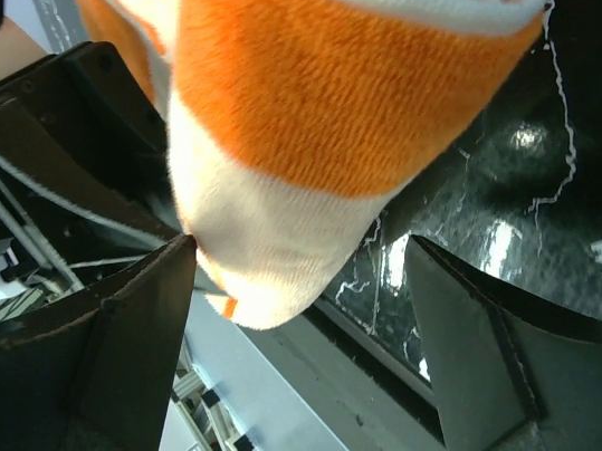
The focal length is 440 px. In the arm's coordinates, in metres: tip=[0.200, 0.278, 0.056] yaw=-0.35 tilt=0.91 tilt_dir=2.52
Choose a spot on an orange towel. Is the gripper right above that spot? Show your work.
Orange towel: pixel (314, 54)
Spot straight below the gripper: (299, 244)
Offset right in the image ≈ 0.021 m
Offset up in the image ≈ 0.075 m
Image right, in the arm's axes = (cos(yaw), sin(yaw)) = (cos(-0.35), sin(-0.35)) = (0.939, -0.343)
Image up, in the arm's axes = (-sin(yaw), cos(yaw)) = (0.343, 0.939)
Move = offset right * image right + offset up * image up = 0.021 * (0.939, -0.343) + 0.075 * (0.343, 0.939) = (0.045, 0.063) m
Goal = tip + move = (0.200, 0.278) + (0.045, 0.063) = (0.245, 0.341) m
Length of the move = sqrt(0.045^2 + 0.063^2) = 0.077 m
Lined up (within 0.02 m)? 0.077 >= 0.02, so no
